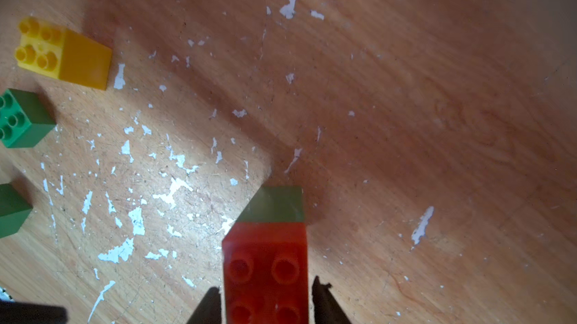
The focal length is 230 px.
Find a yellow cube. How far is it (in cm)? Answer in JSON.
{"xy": [55, 51], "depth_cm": 15.1}
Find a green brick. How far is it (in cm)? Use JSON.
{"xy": [21, 122], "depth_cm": 17.8}
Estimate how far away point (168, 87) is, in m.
0.18
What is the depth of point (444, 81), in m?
0.15
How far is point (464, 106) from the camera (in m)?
0.15
